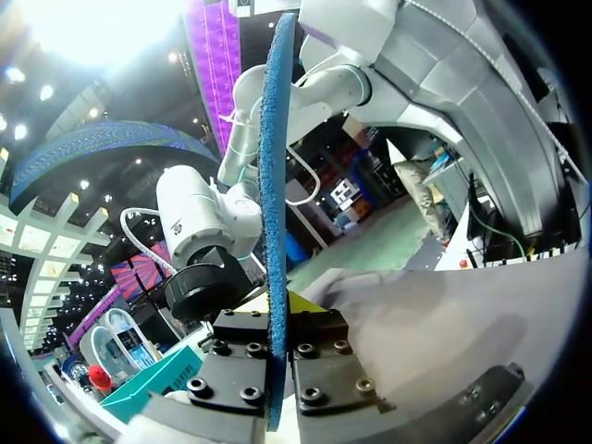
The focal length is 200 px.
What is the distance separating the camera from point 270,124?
6.1cm

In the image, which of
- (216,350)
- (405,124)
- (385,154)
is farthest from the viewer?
(385,154)

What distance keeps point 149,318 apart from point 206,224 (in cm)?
766.3

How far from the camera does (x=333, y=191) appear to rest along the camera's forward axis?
6321 mm

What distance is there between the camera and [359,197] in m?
5.763

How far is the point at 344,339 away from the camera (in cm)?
7.3

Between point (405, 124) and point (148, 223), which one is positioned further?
point (148, 223)

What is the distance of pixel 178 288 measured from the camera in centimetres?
14.3

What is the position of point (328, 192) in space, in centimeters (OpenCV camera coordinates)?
(132.8, -94.7, 641.8)

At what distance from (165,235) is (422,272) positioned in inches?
17.72

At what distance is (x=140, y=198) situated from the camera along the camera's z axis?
471.6 centimetres

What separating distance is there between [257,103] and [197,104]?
17.245 feet

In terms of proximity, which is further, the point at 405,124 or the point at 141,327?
the point at 141,327

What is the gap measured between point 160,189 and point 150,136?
4881mm

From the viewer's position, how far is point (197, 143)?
4763mm

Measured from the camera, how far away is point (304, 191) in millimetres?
6875

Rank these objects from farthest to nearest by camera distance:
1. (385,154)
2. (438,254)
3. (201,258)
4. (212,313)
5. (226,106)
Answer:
(385,154)
(226,106)
(438,254)
(201,258)
(212,313)

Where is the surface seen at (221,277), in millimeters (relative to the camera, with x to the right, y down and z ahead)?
(-63, 52, 171)

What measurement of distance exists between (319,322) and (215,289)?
113mm

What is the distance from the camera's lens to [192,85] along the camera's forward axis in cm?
347.9

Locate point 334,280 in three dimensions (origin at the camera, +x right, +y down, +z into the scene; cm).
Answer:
(16.5, 21.7, 67.9)

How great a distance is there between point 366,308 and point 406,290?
0.096 m

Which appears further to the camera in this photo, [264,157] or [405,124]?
[405,124]
